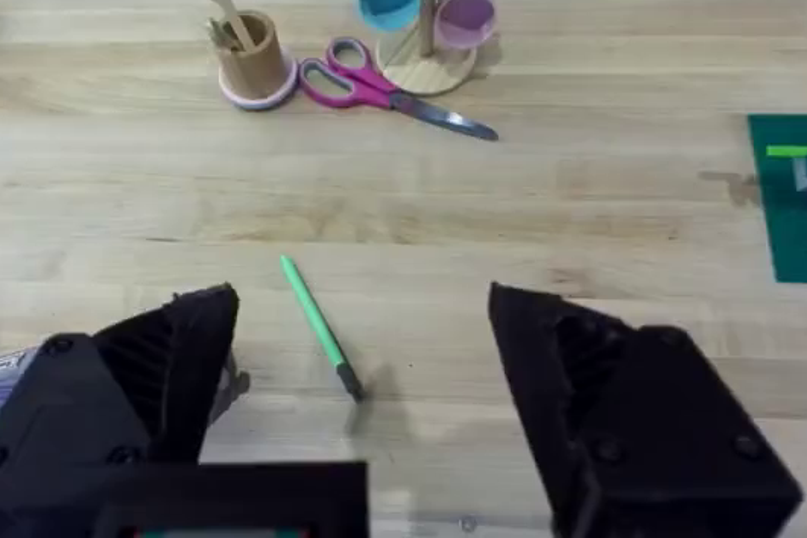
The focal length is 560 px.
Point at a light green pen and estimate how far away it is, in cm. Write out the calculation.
Pixel: (313, 315)
Edges: (281, 256), (361, 401)
Span in the image = √((361 − 281)² + (401 − 256)²) = 166 px
Real span ≈ 14.5 cm
Depth = focal length × real span / span in the image = 560 × 14.5 / 166 = 48.9 cm
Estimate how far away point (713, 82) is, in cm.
52.2
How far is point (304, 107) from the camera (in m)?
0.55
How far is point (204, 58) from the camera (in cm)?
58.4
